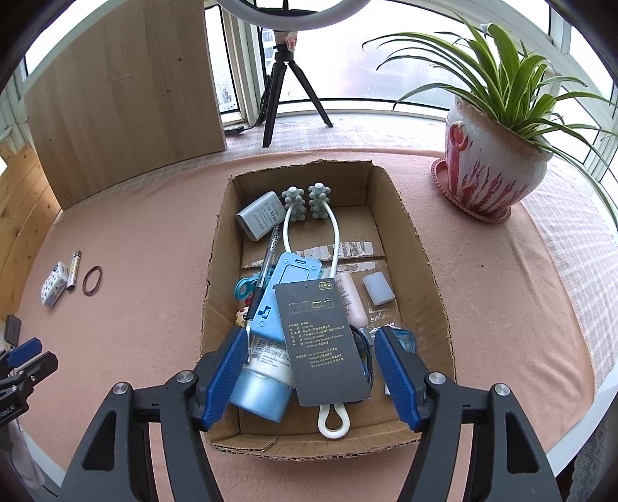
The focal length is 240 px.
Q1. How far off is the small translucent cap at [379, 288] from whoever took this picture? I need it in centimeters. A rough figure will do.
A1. 22 cm

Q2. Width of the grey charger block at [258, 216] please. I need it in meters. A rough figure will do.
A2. 0.05 m

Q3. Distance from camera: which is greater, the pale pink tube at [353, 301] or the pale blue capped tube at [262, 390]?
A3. the pale pink tube

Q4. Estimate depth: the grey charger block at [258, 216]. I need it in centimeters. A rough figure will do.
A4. 24 cm

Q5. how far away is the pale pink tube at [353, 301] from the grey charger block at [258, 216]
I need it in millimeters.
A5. 131 mm

